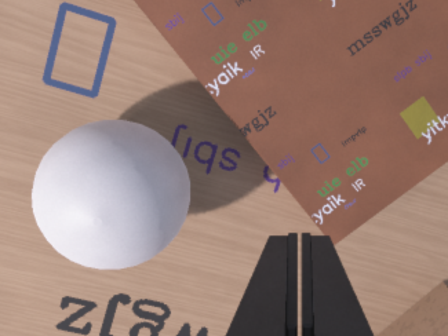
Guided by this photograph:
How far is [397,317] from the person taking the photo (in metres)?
0.34

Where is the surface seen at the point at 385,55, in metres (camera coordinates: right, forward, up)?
(0.080, 0.271, 0.056)

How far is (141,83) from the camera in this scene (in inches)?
11.81

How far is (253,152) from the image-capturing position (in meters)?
0.31

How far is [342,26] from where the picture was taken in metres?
0.27

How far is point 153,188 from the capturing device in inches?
9.91

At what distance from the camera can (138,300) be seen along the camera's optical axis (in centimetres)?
33.6

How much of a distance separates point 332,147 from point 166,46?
3.95 inches

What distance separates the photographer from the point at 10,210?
32.1 cm

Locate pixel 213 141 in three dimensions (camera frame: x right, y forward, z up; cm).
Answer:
(-0.6, 30.8, 1.5)

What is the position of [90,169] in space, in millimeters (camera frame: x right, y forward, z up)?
(-55, 247, -1)

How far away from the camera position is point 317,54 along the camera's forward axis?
0.890 feet

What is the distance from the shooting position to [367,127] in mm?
281
